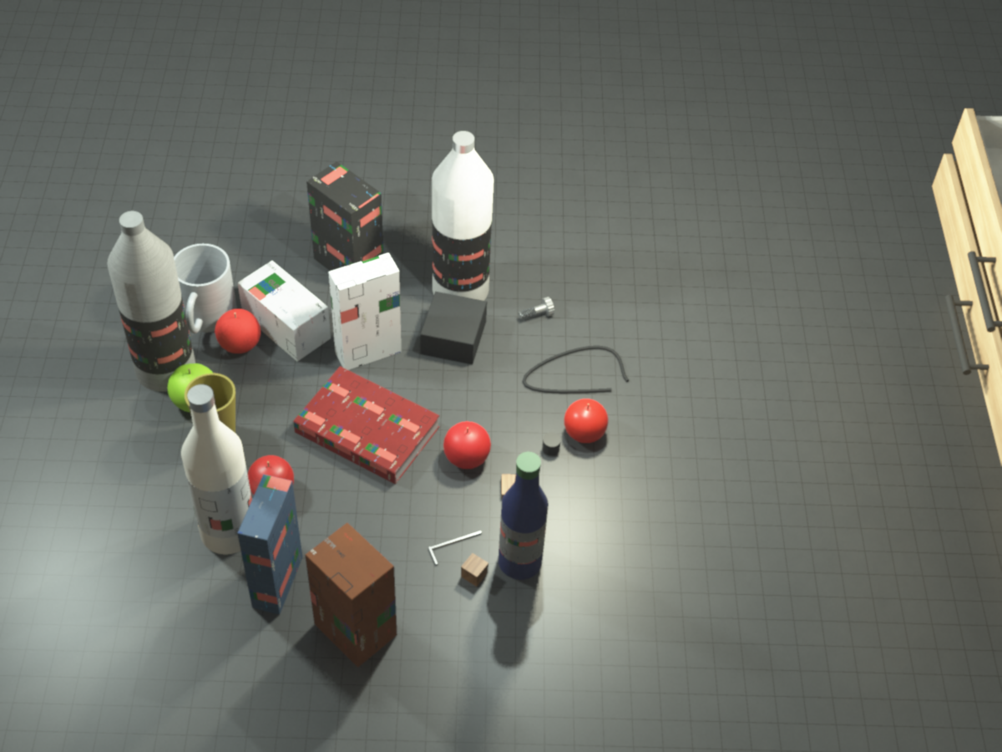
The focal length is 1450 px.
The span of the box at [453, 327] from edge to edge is 9 centimeters.
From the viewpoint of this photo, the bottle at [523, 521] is 183 centimeters away.
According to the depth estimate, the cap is 205 centimeters from the camera.
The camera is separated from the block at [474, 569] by 192 centimeters.
